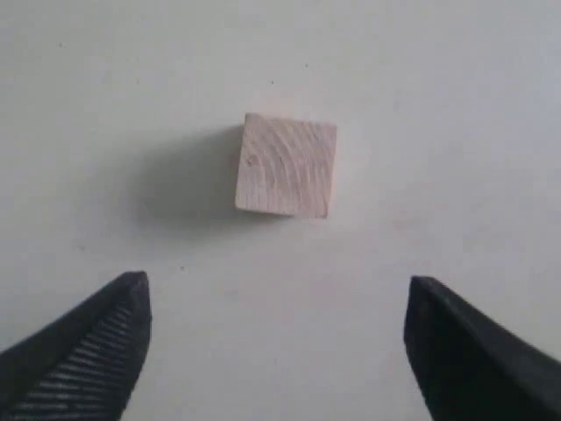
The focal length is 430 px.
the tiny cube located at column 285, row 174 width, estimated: 3.8cm
